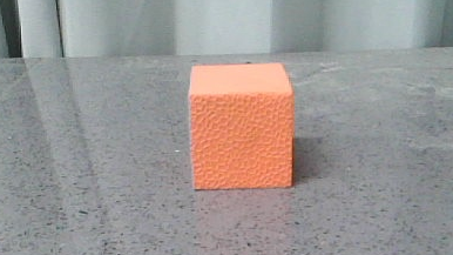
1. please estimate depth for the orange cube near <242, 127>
33.0 centimeters or so.
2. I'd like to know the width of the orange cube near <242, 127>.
It measures about 5.9 centimeters.
